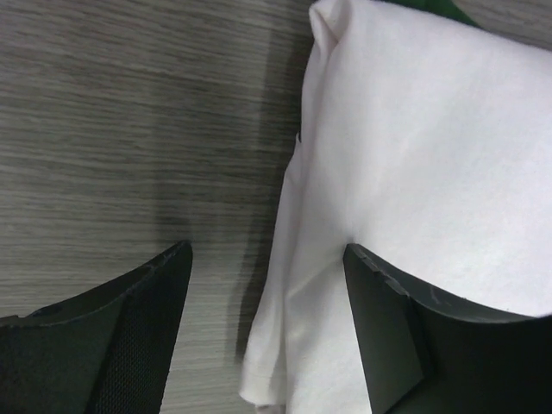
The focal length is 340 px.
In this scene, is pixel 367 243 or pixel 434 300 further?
pixel 367 243

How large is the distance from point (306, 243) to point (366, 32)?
0.079 metres

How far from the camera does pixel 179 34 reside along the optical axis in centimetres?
12.4

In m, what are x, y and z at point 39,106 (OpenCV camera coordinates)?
(-0.084, -0.036, 0.119)

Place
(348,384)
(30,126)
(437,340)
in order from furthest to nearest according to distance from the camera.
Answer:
(348,384) → (30,126) → (437,340)

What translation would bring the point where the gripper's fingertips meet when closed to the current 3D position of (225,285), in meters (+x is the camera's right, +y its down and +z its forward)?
(-0.021, 0.019, 0.014)

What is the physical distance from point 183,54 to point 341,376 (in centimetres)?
15.3

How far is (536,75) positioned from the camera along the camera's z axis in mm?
138

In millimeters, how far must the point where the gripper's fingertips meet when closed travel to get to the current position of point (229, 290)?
33

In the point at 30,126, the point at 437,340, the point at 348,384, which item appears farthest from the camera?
the point at 348,384

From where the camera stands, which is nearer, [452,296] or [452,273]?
[452,296]

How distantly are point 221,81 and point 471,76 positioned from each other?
97 millimetres

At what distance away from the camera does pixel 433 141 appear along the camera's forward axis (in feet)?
0.447

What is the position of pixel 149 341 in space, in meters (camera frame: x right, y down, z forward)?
(-0.037, 0.039, 0.098)

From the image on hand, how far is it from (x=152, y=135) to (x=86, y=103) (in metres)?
0.025

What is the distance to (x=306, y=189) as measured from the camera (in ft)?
0.426

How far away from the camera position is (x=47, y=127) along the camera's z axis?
0.399 feet

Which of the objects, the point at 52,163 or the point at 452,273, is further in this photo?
the point at 452,273

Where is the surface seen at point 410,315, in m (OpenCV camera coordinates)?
(0.032, 0.026, 0.081)

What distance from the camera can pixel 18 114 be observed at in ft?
0.386

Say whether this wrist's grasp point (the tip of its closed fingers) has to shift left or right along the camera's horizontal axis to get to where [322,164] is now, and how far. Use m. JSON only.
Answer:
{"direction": "right", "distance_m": 0.020}

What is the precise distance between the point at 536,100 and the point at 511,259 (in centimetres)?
7.7

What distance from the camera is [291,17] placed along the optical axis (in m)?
0.132

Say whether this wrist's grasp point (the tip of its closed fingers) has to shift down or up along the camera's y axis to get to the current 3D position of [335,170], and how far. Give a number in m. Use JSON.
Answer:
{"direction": "up", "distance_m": 0.033}

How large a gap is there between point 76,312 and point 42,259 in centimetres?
8.2

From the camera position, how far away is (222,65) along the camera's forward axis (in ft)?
0.430

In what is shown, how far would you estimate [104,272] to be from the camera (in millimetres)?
145
